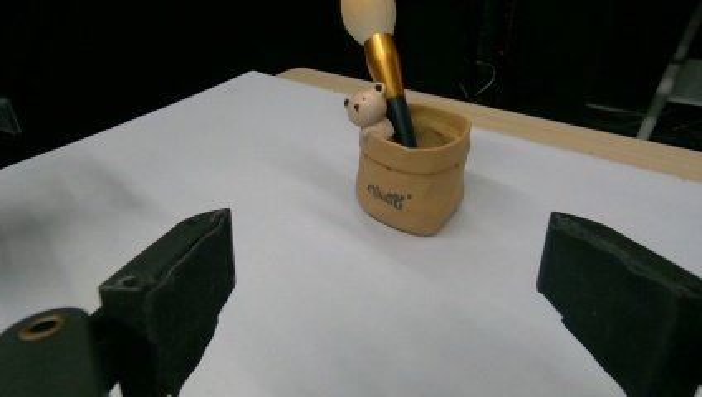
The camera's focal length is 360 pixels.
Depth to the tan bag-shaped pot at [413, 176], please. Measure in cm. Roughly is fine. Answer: About 24 cm
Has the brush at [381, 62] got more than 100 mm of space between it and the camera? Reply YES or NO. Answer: YES
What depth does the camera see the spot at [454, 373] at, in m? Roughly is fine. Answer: About 0.19 m
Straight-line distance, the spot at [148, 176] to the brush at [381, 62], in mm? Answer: About 286 mm
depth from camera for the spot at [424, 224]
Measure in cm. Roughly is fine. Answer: About 26 cm
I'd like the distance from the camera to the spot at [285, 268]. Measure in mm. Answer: About 263 mm
